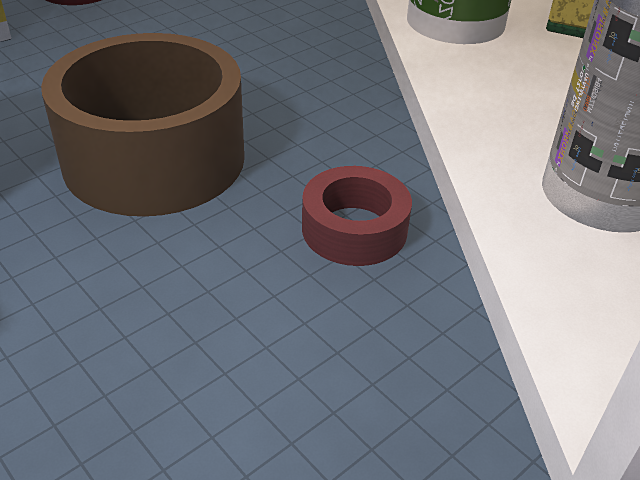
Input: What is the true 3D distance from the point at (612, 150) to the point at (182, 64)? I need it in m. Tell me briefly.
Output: 0.219 m
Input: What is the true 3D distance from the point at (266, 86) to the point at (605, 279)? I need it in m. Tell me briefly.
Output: 0.233 m
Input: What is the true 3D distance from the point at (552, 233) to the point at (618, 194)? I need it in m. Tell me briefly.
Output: 0.032 m
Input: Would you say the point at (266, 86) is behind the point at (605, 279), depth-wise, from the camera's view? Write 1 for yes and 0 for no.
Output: 1
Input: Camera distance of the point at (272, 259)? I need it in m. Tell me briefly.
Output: The point at (272, 259) sits about 0.331 m away.
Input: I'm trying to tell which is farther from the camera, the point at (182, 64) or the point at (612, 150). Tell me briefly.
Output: The more distant is the point at (182, 64).
